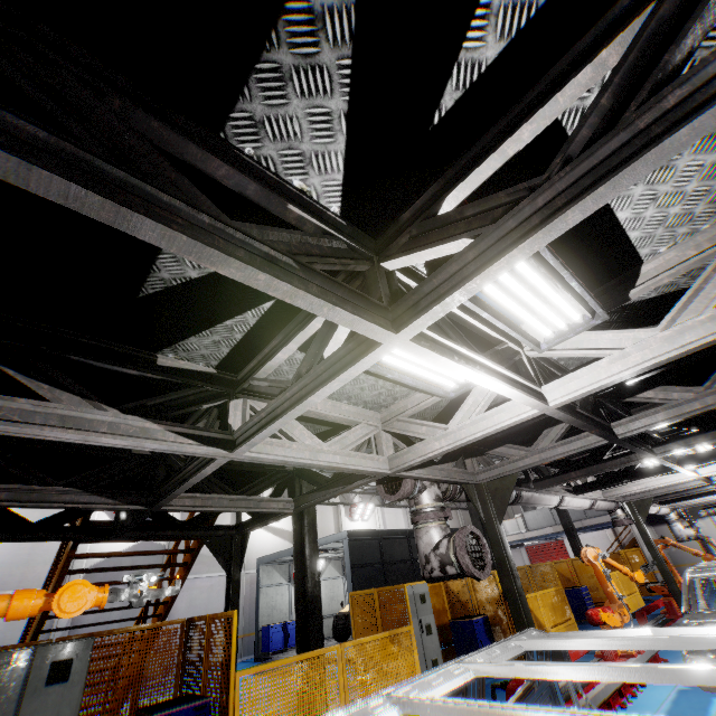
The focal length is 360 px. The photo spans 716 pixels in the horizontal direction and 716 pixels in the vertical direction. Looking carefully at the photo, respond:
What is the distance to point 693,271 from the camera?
3.13m

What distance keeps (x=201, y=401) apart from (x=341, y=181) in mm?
2255

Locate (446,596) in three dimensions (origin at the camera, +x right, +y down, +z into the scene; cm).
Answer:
(283, 760, 1140)

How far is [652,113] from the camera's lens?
1.29 m

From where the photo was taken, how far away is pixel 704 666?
4.50 feet

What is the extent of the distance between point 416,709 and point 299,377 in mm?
1898

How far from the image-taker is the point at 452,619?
34.0ft

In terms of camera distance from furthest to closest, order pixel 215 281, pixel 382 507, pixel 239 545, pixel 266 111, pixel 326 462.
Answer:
pixel 382 507 > pixel 239 545 > pixel 326 462 > pixel 215 281 > pixel 266 111

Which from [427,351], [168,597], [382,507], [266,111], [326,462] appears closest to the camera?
[266,111]

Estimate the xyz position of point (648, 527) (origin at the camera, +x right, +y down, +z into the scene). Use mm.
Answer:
(18221, 10638, 22469)

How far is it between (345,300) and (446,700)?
1780 mm

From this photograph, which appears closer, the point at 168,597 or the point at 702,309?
the point at 702,309

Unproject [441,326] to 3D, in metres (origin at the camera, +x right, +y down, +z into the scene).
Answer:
(0.58, -0.22, 2.49)

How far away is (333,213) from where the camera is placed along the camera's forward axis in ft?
7.16

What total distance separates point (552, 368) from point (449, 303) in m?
2.70

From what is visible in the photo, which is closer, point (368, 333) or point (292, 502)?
point (368, 333)

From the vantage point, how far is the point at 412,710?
4.99 feet

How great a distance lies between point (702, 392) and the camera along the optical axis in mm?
3941

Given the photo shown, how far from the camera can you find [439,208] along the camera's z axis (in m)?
2.03

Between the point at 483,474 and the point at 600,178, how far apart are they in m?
4.99

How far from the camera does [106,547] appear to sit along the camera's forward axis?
17.6 metres

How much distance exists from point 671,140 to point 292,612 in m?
24.3

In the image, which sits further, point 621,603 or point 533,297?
point 621,603
